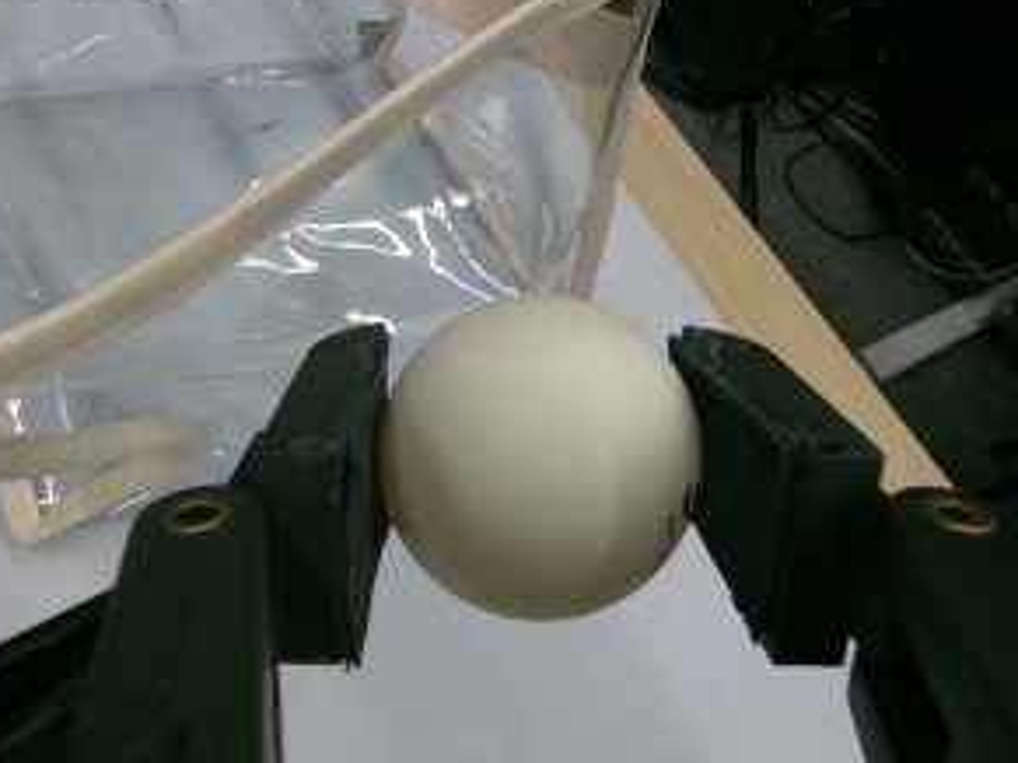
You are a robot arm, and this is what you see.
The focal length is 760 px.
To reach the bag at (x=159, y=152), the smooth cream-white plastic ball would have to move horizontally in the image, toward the left.
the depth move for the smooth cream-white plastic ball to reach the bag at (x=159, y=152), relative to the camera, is farther
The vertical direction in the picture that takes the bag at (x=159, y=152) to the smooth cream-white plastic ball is down.
